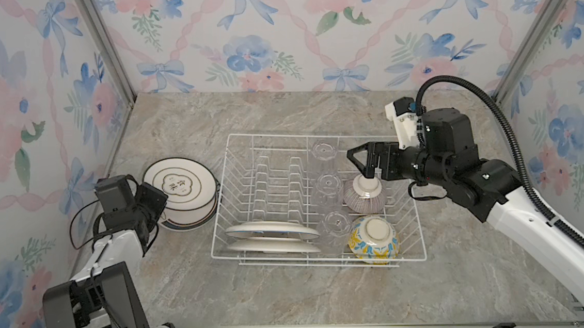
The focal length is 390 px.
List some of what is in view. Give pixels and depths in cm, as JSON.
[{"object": "yellow blue floral bowl", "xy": [373, 240], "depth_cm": 85.2}, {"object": "clear glass", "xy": [328, 230], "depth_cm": 81.7}, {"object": "clear glass", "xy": [323, 150], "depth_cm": 96.1}]
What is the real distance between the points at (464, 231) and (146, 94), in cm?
100.9
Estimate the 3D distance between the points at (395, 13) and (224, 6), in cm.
45.7
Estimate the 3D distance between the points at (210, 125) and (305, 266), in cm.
51.2
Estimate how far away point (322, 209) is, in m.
0.937
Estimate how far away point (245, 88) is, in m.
1.234
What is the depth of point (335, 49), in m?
1.126
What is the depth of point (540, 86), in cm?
107.1
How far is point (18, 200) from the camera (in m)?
0.744
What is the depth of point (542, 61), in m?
1.059
